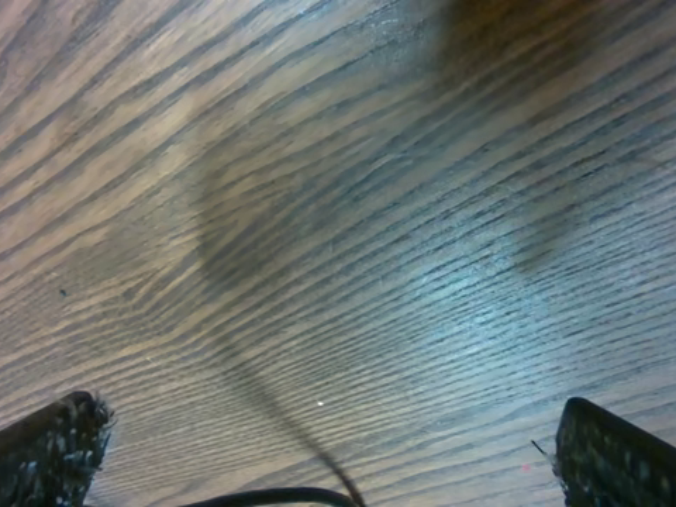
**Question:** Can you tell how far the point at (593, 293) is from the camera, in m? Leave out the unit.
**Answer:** 0.115

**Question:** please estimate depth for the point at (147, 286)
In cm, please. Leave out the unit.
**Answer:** 14.4

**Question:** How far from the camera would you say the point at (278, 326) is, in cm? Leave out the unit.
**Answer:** 14.2

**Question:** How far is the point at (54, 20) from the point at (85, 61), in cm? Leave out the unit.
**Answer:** 1.0

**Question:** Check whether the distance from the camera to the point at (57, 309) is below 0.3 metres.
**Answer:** yes

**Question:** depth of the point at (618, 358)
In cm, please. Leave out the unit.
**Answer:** 12.4

